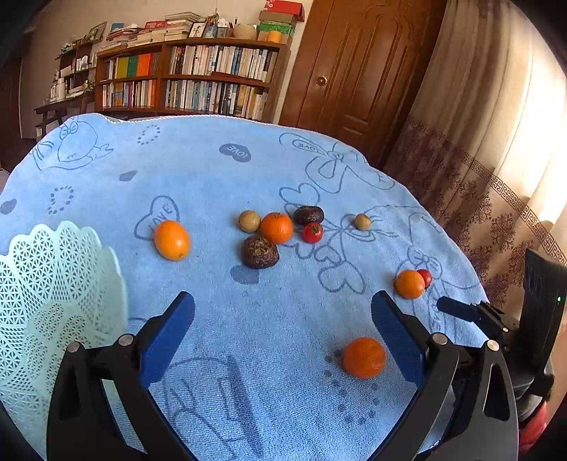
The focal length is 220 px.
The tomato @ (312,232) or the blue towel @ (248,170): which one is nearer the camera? the tomato
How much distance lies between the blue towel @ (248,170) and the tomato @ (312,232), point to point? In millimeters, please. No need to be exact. roughly 176 millimeters
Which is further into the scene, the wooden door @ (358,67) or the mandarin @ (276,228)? the wooden door
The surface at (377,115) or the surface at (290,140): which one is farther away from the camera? the surface at (377,115)
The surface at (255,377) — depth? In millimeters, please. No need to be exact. roughly 144 millimeters
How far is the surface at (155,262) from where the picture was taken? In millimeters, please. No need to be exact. roughly 196 millimeters
